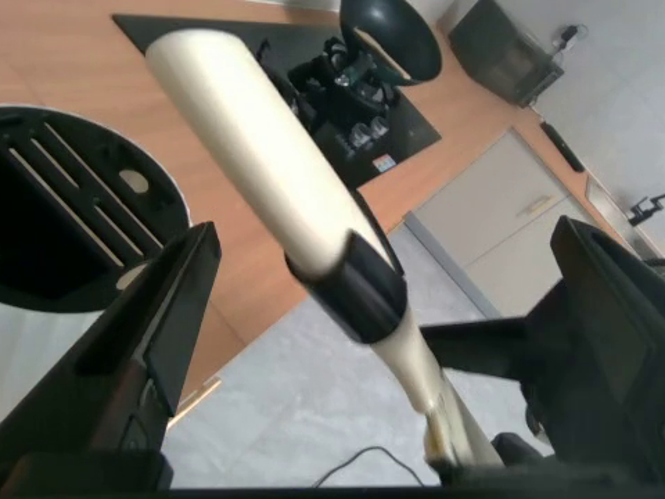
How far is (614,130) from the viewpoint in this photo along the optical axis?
203.7cm

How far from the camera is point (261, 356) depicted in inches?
57.00

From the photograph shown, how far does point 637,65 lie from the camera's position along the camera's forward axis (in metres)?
1.909

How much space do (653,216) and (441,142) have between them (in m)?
1.549

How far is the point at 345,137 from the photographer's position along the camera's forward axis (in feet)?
2.896

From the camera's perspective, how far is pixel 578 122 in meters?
2.093

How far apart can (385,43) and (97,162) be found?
0.983m

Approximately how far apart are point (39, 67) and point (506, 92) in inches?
70.92

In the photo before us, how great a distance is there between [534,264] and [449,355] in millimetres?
1979

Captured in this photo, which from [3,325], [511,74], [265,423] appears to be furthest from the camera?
[511,74]

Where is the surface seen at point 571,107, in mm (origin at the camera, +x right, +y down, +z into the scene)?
(1136, -676, 2082)

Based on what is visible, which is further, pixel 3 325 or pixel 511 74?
pixel 511 74

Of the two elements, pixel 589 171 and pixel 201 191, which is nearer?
pixel 201 191

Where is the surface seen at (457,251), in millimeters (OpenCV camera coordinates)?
(590, 8, 2092)

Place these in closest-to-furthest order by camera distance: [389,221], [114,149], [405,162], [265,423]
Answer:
[114,149] → [389,221] → [405,162] → [265,423]

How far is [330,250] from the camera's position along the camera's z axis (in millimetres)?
96

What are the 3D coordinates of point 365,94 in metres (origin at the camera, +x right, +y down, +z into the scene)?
(0.068, -0.319, 0.929)

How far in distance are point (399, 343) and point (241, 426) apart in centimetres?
129.7

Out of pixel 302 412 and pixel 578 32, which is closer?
pixel 302 412

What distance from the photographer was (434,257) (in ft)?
7.196

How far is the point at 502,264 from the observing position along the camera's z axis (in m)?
2.028

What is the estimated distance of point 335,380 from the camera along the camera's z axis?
5.233 ft

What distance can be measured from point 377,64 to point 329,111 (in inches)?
5.83
